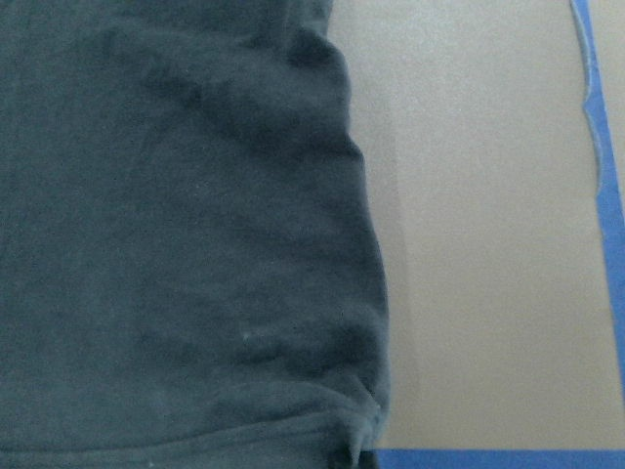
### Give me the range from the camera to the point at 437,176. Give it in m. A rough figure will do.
0.19 m.

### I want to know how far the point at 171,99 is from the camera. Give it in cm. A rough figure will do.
21 cm.

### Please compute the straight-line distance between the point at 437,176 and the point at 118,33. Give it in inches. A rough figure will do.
7 in.

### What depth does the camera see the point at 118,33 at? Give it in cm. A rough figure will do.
22 cm.

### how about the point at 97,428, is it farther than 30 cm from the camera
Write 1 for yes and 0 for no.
0

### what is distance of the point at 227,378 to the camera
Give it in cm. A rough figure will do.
18 cm.

